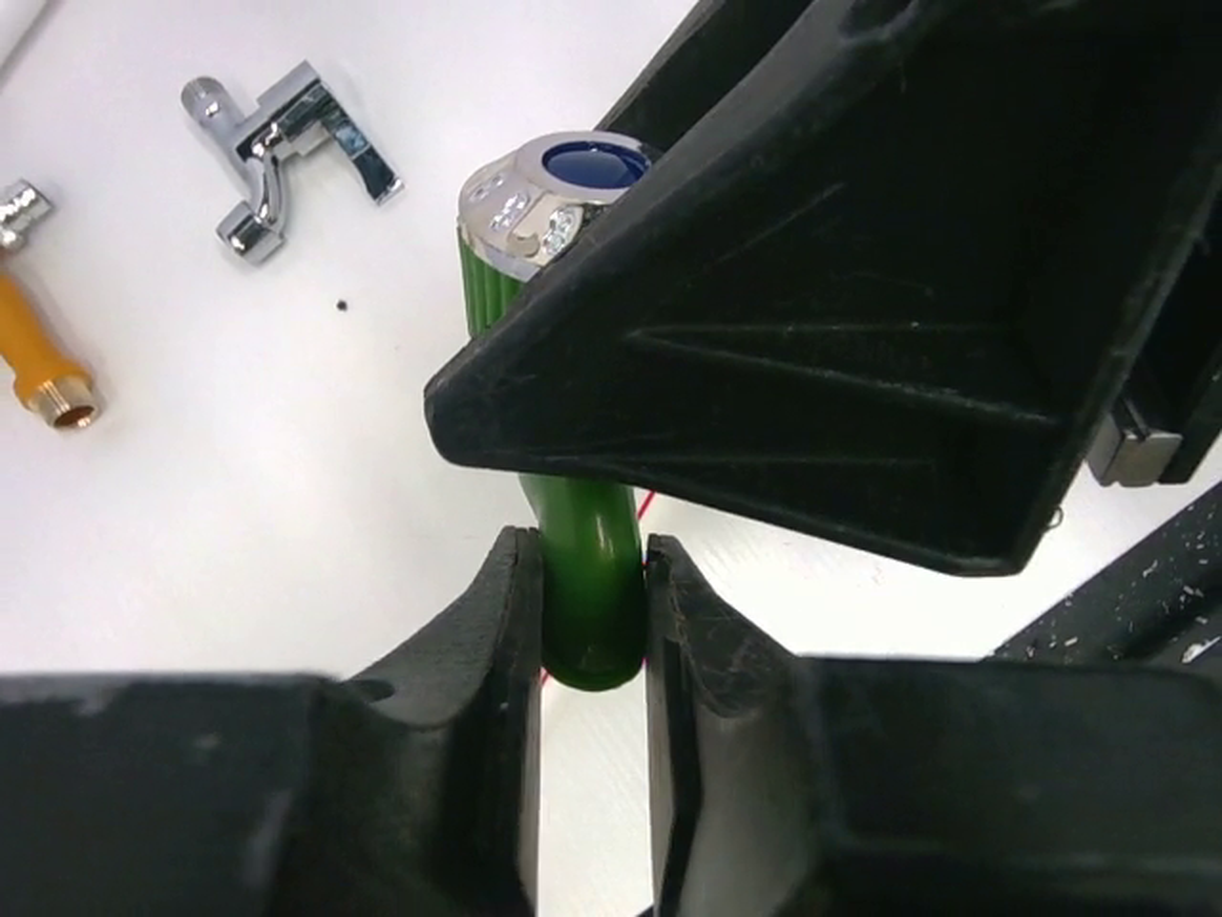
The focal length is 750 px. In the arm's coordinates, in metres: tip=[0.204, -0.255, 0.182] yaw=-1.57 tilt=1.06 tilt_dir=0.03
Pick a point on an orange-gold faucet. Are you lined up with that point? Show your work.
Orange-gold faucet: at (52, 383)
Spot straight below the gripper: (596, 554)
Error right in the picture ≈ -0.237 m
Error up in the picture ≈ 0.081 m
Picture right, in the arm's axes = (cos(yaw), sin(yaw)) = (cos(-1.57), sin(-1.57)) = (0.001, -1.000)
Picture up, in the arm's axes = (-sin(yaw), cos(yaw)) = (1.000, 0.001)
Move = error right × picture right + error up × picture up = -0.237 × (0.001, -1.000) + 0.081 × (1.000, 0.001) = (0.081, 0.237) m
Target = tip + move = (0.204, -0.255) + (0.081, 0.237) = (0.285, -0.018) m
Distance to move = √(0.081² + 0.237²) = 0.250 m
Lined up (within 0.02 m)? 0.250 ≥ 0.02, so no
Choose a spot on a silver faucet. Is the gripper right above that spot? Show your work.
Silver faucet: at (298, 113)
Spot straight below the gripper: (596, 554)
Error right in the picture ≈ -0.137 m
Error up in the picture ≈ 0.198 m
Picture right, in the arm's axes = (cos(yaw), sin(yaw)) = (cos(-1.57), sin(-1.57)) = (0.001, -1.000)
Picture up, in the arm's axes = (-sin(yaw), cos(yaw)) = (1.000, 0.001)
Move = error right × picture right + error up × picture up = -0.137 × (0.001, -1.000) + 0.198 × (1.000, 0.001) = (0.198, 0.137) m
Target = tip + move = (0.204, -0.255) + (0.198, 0.137) = (0.402, -0.118) m
Distance to move = √(0.198² + 0.137²) = 0.241 m
Lined up (within 0.02 m)? 0.241 ≥ 0.02, so no
